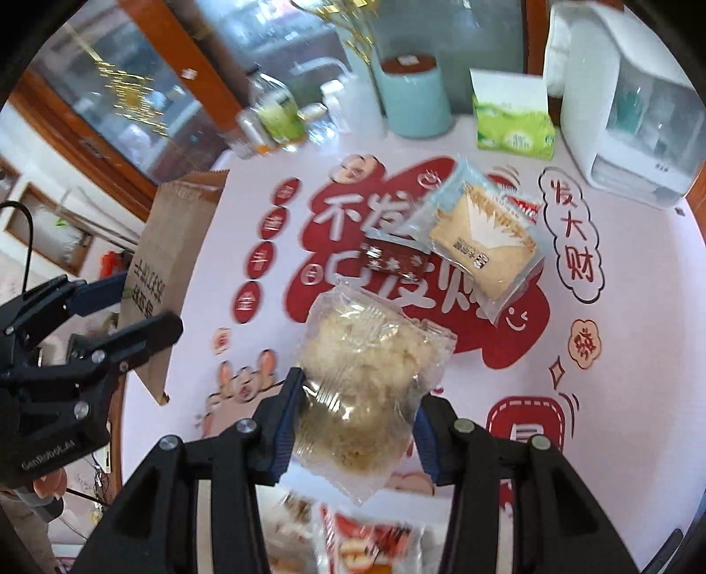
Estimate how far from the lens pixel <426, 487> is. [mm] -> 216 millimetres
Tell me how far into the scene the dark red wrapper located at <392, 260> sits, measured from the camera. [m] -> 0.30 metres
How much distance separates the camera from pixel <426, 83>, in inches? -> 11 inches
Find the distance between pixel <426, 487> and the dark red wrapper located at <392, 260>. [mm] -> 249 millimetres
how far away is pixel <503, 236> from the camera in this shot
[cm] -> 24 centimetres
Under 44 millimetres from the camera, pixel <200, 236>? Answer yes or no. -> No
